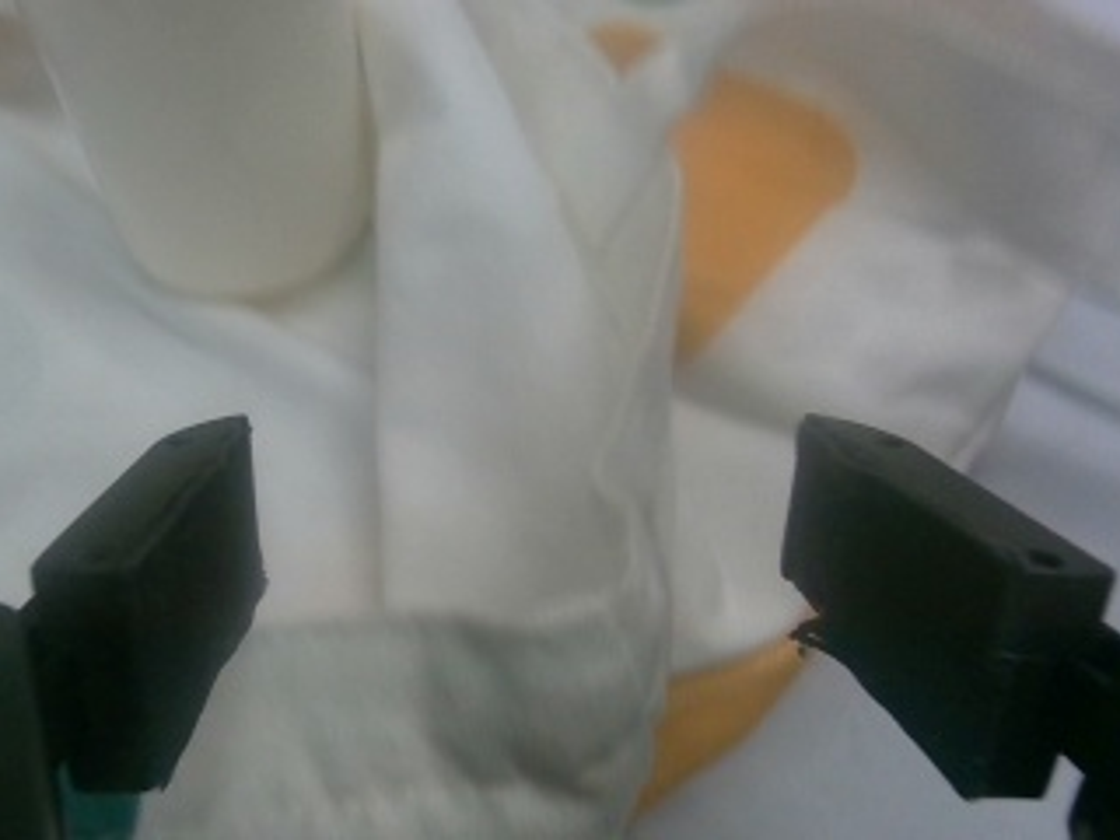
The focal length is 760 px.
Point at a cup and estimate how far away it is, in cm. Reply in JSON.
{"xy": [211, 141], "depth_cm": 15.8}
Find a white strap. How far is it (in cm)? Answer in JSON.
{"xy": [498, 404], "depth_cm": 14.0}
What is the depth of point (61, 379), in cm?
18.5
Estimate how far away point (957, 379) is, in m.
0.169
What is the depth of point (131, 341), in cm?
19.1
